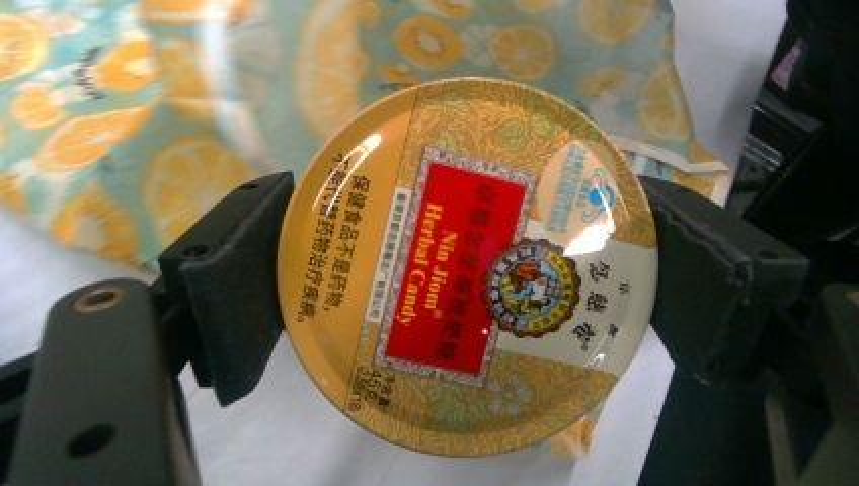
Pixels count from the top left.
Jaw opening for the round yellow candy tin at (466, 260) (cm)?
6 cm

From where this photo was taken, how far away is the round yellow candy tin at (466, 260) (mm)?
74 mm.

